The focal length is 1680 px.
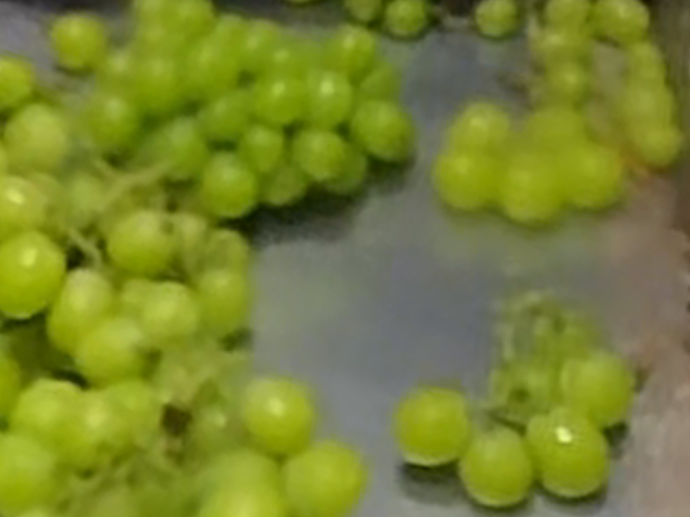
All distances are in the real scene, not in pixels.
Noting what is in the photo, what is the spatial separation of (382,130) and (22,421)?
22.2 cm

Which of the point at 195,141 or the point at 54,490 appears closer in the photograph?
the point at 54,490

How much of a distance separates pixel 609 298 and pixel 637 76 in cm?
11.4

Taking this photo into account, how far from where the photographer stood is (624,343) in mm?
676

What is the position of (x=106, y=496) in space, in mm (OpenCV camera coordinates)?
(-76, 77, 537)

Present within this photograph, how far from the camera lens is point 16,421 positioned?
555 millimetres

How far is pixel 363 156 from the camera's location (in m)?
0.694

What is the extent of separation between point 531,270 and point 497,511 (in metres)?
0.138

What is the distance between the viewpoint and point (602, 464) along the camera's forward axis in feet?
1.958

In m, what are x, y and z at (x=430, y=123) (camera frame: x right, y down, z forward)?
(0.038, -0.061, 0.771)

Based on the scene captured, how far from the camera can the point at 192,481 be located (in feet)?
1.759

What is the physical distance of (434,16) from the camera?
2.599ft

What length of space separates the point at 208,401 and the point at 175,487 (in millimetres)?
33

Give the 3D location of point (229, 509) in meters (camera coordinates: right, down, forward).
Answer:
(-0.036, 0.077, 0.519)

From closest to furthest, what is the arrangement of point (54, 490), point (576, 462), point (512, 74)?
point (54, 490)
point (576, 462)
point (512, 74)

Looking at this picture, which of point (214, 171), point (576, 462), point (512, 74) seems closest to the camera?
point (576, 462)

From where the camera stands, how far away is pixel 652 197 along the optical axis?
0.703m

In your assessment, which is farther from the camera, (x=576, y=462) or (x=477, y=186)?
(x=477, y=186)

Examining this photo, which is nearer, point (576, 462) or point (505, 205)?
point (576, 462)

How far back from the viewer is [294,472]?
1.783 ft

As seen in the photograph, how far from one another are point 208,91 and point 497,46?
0.184m

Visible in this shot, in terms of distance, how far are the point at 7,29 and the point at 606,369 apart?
305 mm

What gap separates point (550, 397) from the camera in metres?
0.603
